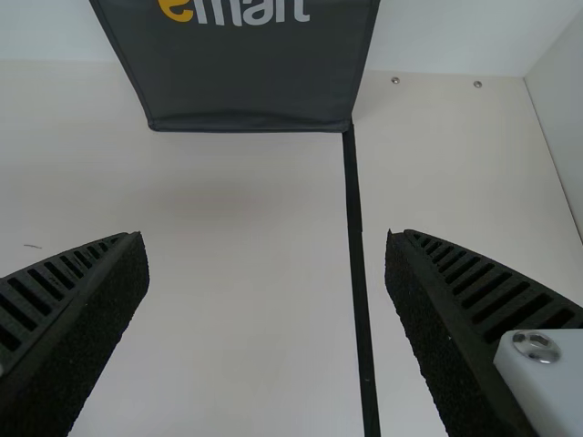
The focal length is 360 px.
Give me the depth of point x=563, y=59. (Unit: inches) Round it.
That's 21 in.
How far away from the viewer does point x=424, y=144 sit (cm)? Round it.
It's roughly 54 cm from the lens.
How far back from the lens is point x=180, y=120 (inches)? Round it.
Point x=180, y=120 sits about 20 in away.
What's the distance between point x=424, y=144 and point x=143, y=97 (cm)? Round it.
Approximately 41 cm.
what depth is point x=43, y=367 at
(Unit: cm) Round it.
Looks like 6 cm.
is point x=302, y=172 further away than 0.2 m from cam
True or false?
true
